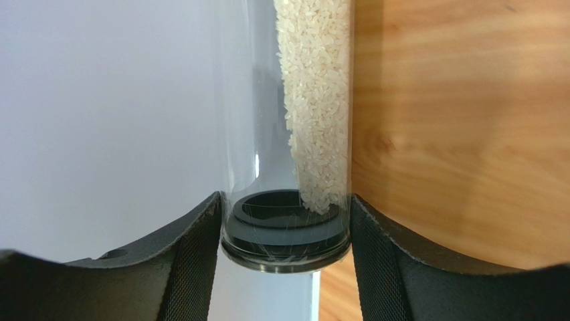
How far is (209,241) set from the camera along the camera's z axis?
0.365ft

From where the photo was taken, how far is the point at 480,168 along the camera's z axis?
4.50 inches

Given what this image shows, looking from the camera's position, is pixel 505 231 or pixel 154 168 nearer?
pixel 505 231

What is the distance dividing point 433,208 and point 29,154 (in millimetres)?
173

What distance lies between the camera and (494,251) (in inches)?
4.57

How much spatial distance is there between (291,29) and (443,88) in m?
0.067

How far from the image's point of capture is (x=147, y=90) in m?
0.142

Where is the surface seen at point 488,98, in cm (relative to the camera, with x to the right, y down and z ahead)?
(7.5, -2.4, 10.8)

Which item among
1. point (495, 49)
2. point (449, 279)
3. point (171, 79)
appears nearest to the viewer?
point (449, 279)

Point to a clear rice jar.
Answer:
(314,101)

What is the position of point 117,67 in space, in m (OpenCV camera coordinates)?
(-0.079, -0.044, 0.132)

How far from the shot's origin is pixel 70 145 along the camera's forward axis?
0.407 ft

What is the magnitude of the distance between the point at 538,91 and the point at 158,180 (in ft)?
0.546

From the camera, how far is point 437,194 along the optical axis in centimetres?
12.8

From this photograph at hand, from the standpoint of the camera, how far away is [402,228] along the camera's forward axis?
0.099m

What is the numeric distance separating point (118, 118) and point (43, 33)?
41 millimetres

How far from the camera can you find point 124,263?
59 millimetres

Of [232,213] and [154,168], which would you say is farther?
[154,168]
